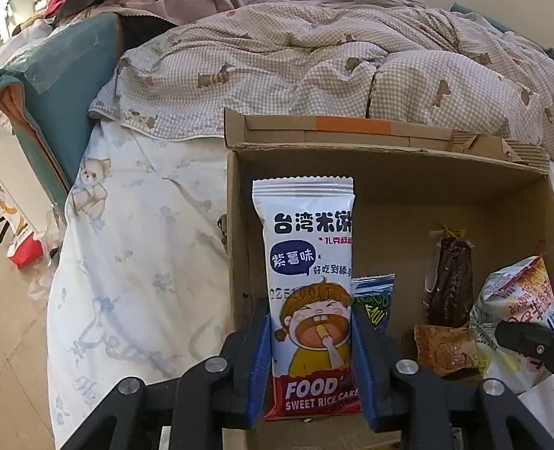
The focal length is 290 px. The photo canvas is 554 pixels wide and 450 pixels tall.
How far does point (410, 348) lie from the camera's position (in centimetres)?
23.1

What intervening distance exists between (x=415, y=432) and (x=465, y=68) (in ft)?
1.686

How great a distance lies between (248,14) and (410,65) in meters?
0.361

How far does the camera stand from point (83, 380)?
21.4 centimetres

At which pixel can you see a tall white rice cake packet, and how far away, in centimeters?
(308,236), 11.3 centimeters

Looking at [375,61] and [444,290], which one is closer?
[444,290]

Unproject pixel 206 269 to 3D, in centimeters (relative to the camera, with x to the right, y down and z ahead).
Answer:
(-7.5, 4.5, 30.0)

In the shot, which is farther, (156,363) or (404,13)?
(404,13)

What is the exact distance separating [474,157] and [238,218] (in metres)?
0.172

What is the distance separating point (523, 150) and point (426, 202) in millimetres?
131

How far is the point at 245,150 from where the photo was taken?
16.9cm

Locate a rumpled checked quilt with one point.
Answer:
(355, 55)

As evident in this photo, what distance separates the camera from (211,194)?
1.217 ft

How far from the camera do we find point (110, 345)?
239 mm

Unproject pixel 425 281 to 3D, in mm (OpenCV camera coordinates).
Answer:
(141, 53, 250)

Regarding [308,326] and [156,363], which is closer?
[308,326]

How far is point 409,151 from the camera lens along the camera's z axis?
0.173 metres

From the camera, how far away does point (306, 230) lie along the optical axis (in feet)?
0.373

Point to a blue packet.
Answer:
(372,300)

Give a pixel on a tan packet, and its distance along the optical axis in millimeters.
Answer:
(443, 350), 212 millimeters

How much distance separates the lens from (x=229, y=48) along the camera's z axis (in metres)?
0.507

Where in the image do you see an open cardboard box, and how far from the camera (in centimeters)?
(403,188), 23.1 centimeters
